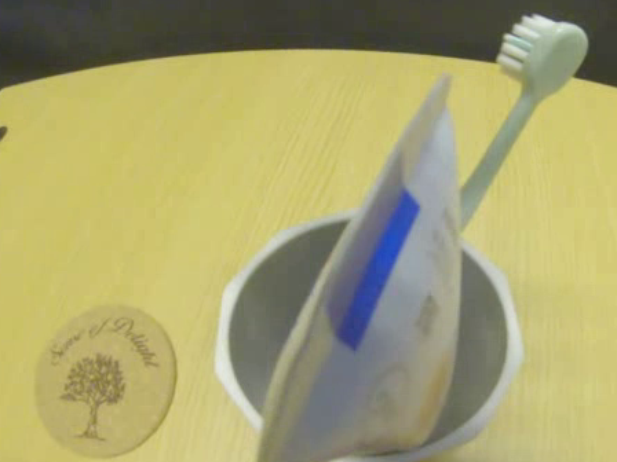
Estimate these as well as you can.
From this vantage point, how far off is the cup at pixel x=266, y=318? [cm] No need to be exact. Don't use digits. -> Twelve centimetres
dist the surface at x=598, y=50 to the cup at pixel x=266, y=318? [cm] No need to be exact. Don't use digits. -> Forty-five centimetres
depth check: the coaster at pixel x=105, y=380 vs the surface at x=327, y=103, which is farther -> The surface at x=327, y=103
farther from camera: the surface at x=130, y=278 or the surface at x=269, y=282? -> The surface at x=130, y=278
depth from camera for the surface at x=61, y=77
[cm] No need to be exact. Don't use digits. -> Forty-seven centimetres
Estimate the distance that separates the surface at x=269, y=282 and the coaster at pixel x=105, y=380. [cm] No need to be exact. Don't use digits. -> Fourteen centimetres
